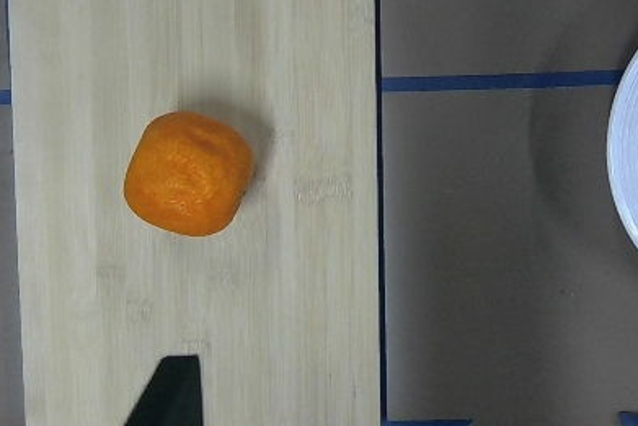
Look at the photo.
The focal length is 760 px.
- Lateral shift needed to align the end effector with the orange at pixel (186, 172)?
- 0.12 m left
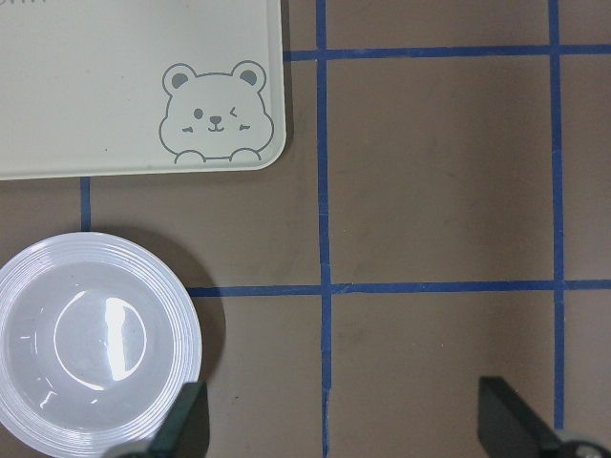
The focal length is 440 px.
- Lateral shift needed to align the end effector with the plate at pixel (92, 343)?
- 0.23 m left
